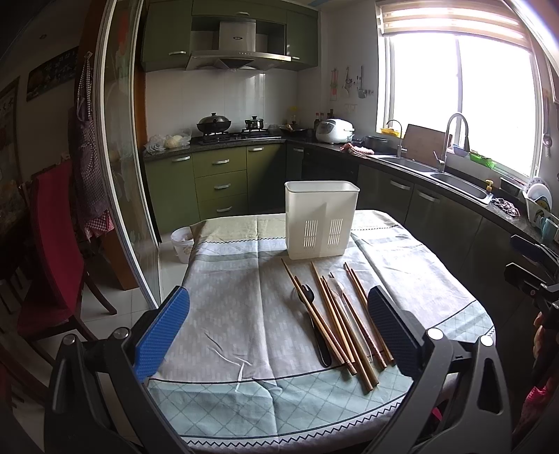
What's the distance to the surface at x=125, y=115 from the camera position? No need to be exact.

roughly 92 centimetres

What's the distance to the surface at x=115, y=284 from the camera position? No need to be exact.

roughly 126 centimetres

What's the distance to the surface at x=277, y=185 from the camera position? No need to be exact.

roughly 207 centimetres

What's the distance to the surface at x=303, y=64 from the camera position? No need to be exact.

roughly 173 centimetres

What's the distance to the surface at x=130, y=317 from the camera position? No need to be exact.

roughly 104 centimetres

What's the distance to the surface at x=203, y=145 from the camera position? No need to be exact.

roughly 160 centimetres

